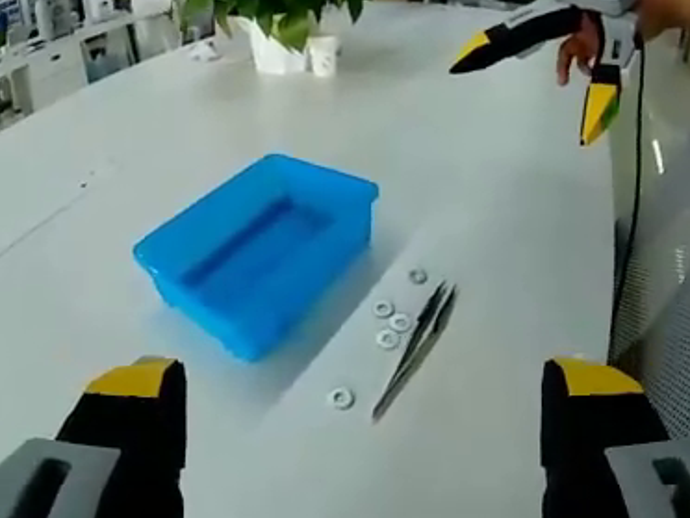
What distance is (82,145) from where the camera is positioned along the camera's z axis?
0.528m

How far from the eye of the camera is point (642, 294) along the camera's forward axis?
279mm

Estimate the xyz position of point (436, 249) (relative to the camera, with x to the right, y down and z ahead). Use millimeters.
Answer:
(78, -7, 328)

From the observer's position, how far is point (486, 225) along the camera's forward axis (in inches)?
13.57

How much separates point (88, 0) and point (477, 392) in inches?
156.86

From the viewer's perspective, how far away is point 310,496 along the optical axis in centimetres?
18.9

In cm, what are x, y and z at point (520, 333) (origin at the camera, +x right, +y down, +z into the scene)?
(12.3, 5.7, 25.7)

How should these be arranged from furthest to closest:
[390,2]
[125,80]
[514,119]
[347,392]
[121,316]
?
[390,2], [125,80], [514,119], [121,316], [347,392]

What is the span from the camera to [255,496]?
188 millimetres

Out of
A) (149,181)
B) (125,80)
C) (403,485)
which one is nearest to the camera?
(403,485)

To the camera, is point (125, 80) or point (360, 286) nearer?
point (360, 286)

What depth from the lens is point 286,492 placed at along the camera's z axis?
0.626ft

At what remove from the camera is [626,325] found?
27.7cm

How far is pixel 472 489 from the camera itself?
18.4 centimetres

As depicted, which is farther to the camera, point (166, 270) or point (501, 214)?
point (501, 214)

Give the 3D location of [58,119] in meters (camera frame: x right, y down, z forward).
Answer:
(-0.630, -0.267, 0.645)

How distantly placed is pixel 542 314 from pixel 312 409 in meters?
0.176

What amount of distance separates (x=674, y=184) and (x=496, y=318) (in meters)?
0.220

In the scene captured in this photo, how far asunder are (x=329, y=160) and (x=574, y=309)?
0.308 m

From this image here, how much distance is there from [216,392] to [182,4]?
2.125 feet

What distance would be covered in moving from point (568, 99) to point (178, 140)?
649 mm

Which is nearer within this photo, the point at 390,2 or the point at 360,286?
the point at 360,286

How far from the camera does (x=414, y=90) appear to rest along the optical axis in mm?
607
